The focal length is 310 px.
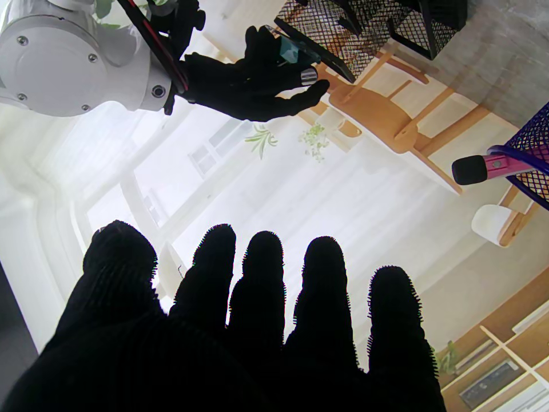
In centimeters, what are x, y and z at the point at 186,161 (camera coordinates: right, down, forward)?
(-19.4, -9.9, 68.0)

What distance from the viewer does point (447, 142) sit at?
1.545 feet

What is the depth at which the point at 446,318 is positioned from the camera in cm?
41.9

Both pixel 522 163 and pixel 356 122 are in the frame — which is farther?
pixel 356 122

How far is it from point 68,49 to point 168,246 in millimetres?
450

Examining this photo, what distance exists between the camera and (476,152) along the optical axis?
17.89 inches

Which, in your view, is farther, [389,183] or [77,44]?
[389,183]

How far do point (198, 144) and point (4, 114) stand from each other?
81.2 cm

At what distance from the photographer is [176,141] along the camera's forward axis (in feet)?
2.375

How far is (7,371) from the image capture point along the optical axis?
7.119 feet

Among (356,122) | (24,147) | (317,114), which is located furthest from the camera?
(24,147)

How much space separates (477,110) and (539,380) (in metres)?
0.351

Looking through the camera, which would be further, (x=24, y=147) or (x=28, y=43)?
(x=24, y=147)

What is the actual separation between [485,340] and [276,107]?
38.3 cm

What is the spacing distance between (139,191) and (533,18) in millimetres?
697

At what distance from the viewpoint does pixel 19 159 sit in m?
0.945

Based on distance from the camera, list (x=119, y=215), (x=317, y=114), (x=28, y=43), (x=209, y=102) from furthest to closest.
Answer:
(x=119, y=215) → (x=317, y=114) → (x=209, y=102) → (x=28, y=43)

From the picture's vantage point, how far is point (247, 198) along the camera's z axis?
57.5cm

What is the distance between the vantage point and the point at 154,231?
64.8 cm

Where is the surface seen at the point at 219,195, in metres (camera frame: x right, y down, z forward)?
(-0.107, -0.021, 0.605)

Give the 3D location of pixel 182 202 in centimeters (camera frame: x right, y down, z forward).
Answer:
(-19.3, -0.7, 64.1)

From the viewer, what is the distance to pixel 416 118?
0.496 m

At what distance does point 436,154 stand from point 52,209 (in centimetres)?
94.8
